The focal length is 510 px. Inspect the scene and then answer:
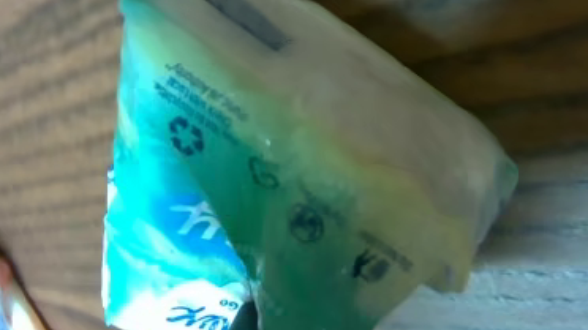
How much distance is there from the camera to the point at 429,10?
7.4 centimetres

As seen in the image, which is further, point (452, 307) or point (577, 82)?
point (452, 307)

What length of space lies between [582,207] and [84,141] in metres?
0.103

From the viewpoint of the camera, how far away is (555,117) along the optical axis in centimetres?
7.4

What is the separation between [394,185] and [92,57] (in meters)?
0.074

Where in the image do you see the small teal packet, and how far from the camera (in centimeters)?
[283,177], 6.4 centimeters

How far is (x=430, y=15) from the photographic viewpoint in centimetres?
7.5

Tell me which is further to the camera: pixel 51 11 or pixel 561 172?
pixel 51 11

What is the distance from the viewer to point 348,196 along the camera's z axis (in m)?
0.062

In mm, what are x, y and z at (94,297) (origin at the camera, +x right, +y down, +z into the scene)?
(-57, 38, 151)

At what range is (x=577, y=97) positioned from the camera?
0.072 metres

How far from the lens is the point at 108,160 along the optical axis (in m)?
0.120

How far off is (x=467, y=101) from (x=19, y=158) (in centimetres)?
11.2

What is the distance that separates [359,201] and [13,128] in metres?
0.103

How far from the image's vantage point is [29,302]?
16.7cm

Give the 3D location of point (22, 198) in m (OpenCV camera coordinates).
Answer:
(-0.073, 0.009, 0.142)

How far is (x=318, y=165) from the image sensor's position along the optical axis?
62 mm

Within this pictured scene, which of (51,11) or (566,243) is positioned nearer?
(566,243)
